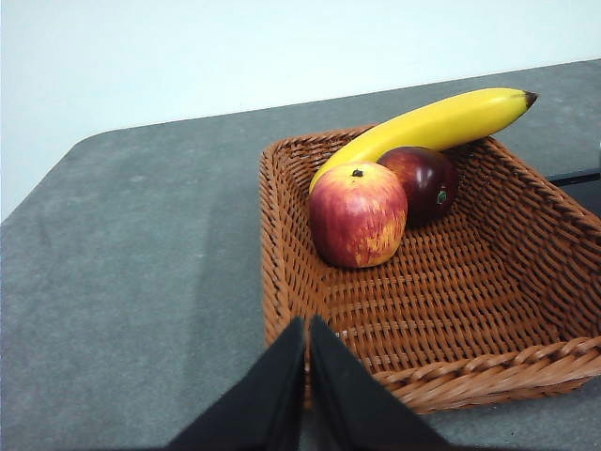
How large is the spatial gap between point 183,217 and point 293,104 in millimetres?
342

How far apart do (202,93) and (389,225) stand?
1.566ft

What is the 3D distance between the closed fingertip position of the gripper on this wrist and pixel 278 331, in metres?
0.083

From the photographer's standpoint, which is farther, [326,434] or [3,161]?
[3,161]

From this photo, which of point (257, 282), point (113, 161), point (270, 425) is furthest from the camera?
point (113, 161)

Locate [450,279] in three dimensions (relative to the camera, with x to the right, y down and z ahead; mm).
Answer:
(99, 37, 296)

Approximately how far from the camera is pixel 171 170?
0.523 m

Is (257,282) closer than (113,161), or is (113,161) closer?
(257,282)

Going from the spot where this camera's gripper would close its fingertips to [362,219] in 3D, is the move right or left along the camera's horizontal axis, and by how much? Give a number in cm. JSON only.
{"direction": "right", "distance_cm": 3.5}

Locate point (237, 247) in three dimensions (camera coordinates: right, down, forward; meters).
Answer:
(-0.061, 0.019, 0.369)

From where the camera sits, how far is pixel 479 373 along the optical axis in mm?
176

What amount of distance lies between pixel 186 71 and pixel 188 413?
1.754 feet

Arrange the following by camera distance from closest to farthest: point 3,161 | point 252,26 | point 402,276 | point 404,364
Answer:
1. point 404,364
2. point 402,276
3. point 252,26
4. point 3,161

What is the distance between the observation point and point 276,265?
0.246m

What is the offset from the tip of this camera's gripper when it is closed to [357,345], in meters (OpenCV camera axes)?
(0.029, 0.042, 0.135)

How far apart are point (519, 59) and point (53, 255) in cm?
71.6

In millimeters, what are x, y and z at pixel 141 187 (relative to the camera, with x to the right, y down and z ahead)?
(-191, -44, 491)

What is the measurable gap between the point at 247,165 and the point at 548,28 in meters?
0.537

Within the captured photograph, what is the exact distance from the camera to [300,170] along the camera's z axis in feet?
1.317

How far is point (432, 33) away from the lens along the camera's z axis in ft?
2.148

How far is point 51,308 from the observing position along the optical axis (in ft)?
1.073

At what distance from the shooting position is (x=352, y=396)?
0.080 metres

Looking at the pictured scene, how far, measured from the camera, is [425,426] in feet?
0.235

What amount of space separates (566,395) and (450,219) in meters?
0.163

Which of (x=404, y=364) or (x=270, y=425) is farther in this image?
(x=404, y=364)

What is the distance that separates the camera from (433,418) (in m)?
0.219

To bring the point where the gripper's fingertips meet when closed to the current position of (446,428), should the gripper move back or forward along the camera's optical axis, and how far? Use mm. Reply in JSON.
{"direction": "forward", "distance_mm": 92}
